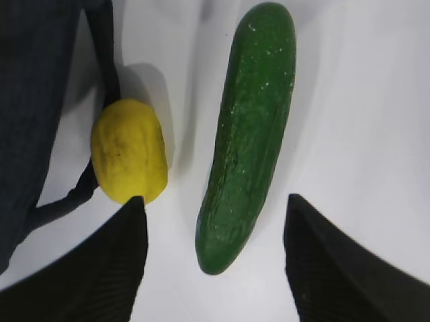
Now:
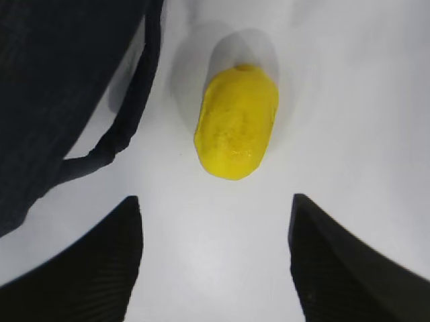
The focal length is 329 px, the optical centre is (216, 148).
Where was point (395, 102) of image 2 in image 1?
[385, 110]
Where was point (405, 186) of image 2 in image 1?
[407, 199]
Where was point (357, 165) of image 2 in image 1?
[349, 176]
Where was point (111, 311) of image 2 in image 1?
on the gripper
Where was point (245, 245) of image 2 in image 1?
[245, 255]
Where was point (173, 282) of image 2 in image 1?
[184, 285]
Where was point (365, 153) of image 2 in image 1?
[358, 165]
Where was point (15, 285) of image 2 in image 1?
on the gripper
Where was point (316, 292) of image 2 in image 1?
on the gripper
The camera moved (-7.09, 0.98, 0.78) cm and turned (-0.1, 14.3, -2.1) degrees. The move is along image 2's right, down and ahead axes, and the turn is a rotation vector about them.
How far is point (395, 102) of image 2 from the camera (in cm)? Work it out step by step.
In image 1: (385, 110)
Lens distortion: small
Corrected for the turn = (385, 110) rotated by (0.1, -14.3, 2.1) degrees = (292, 117)
Disparity in x = 292 - 395 = -103 px
Pixels from centre = 292 - 216 = 76 px
Depth = (focal length × move right - pixels from centre × move ahead) / disparity = (329 × (-7.09) - 76 × 0.78) / (-103) = (-2332.61 - 59.28) / (-103) = -2391.89 / (-103) = 23.2 cm
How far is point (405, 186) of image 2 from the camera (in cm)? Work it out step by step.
In image 1: (407, 199)
Lens distortion: small
Corrected for the turn = (407, 199) rotated by (0.1, -14.3, 2.1) degrees = (308, 198)
Disparity in x = 308 - 405 = -97 px
Pixels from centre = 308 - 216 = 92 px
Depth = (focal length × move right - pixels from centre × move ahead) / disparity = (329 × (-7.09) - 92 × 0.78) / (-97) = (-2332.61 - 71.76) / (-97) = -2404.37 / (-97) = 24.8 cm
